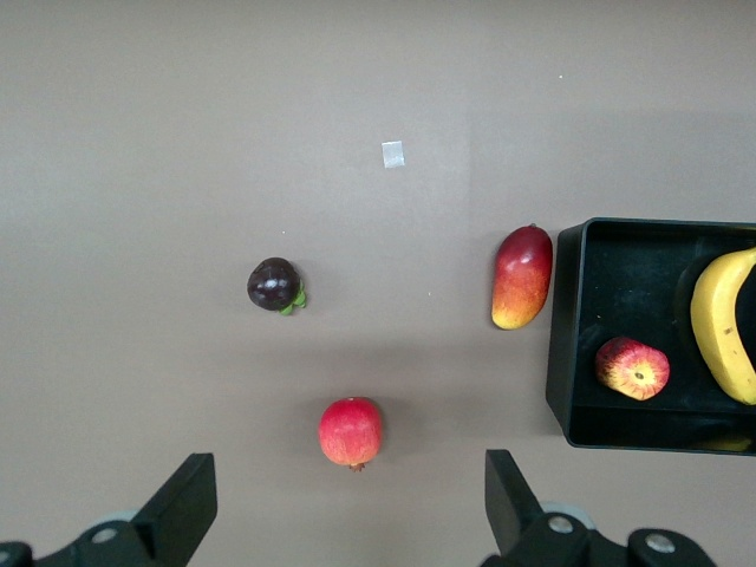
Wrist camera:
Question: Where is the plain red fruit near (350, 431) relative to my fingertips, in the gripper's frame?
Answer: Left: 2.6 cm, down: 13.1 cm, forward: 34.6 cm.

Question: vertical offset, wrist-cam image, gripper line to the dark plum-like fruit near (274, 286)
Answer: Up: 3.3 cm.

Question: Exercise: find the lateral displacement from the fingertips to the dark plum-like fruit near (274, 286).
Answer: Left: 11.1 cm.

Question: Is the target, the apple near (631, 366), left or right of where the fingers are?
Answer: Right.

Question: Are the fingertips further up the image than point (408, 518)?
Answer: Yes.

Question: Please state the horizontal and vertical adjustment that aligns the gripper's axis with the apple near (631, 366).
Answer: Right: 28.4 cm, down: 5.3 cm.

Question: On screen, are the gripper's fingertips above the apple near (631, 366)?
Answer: No.

